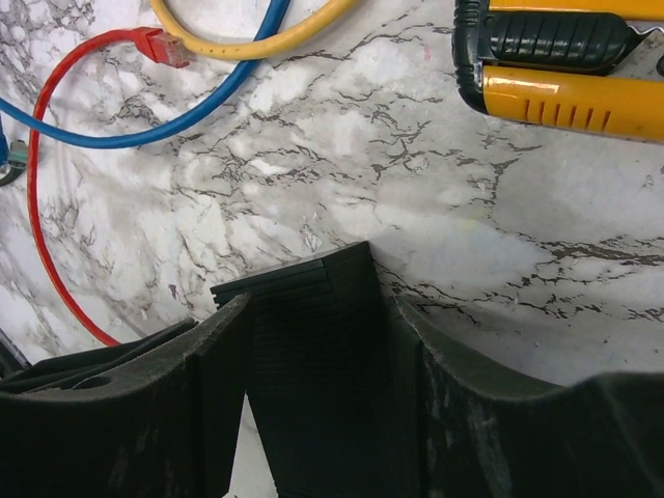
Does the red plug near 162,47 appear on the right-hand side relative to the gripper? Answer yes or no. no
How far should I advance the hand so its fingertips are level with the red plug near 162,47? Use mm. The approach depth from the fingertips to the red plug near 162,47 is about 106 mm.
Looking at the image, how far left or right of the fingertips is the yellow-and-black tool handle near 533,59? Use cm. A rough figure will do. Relative to the jaws, the side-to-side position of the yellow-and-black tool handle near 533,59 is 5 cm to the right.
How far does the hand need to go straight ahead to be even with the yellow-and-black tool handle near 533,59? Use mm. Depth-wise, along the approach, the yellow-and-black tool handle near 533,59 lies in front of the fingers by 12 mm.
